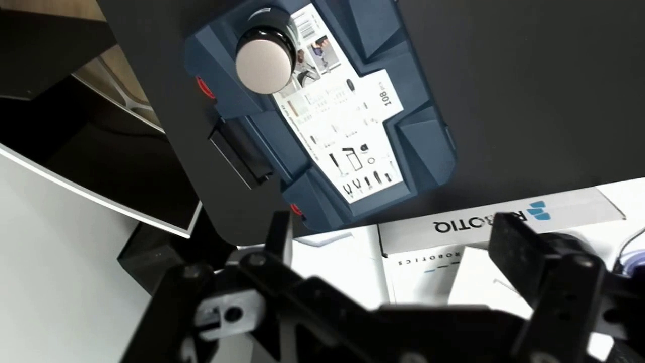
farther target (the surface at x=278, y=24, the surface at x=297, y=150) = the surface at x=297, y=150
pixel of the bottle = x=265, y=62
